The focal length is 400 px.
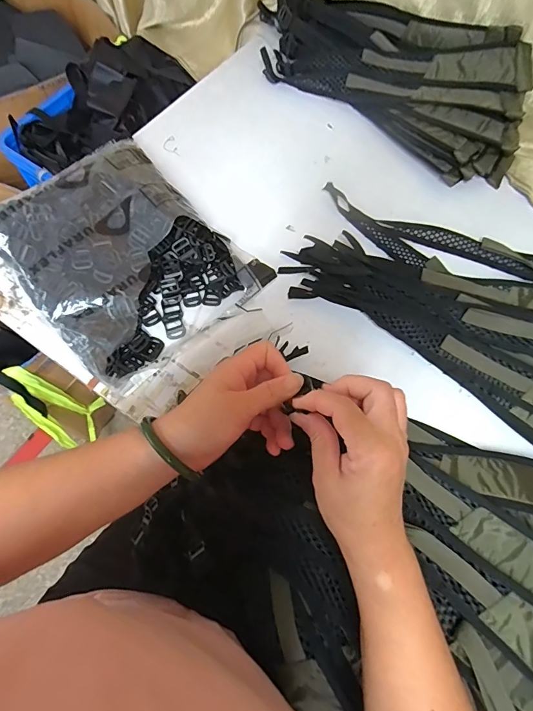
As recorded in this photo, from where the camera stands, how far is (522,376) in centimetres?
51.5

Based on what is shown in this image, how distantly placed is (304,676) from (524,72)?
3.056 ft

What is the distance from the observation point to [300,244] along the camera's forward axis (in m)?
0.605

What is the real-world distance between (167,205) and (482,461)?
52.7 cm

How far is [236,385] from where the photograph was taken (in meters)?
0.321

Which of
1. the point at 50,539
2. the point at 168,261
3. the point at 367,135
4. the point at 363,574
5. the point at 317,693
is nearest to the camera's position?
the point at 363,574

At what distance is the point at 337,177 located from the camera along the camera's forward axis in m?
0.664

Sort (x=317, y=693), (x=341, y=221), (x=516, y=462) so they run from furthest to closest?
(x=341, y=221), (x=516, y=462), (x=317, y=693)

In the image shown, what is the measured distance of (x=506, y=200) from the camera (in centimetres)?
65.0

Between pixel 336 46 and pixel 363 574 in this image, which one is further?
pixel 336 46

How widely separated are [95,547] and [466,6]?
1047mm

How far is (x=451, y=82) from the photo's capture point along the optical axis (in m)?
0.679

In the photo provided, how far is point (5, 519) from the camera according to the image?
0.968ft

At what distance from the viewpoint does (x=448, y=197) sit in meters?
0.653

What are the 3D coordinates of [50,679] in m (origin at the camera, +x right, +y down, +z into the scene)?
(-0.119, 0.178, 0.229)

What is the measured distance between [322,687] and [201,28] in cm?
128.9

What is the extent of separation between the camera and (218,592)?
0.445 m

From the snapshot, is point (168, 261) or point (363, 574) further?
point (168, 261)

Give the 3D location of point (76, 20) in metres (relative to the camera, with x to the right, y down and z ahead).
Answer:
(-0.556, -0.980, 1.114)

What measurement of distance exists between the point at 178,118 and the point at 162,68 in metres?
0.442

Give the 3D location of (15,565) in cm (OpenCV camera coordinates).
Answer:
(-19.4, 16.1, 31.5)

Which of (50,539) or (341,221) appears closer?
(50,539)

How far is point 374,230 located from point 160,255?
0.329m
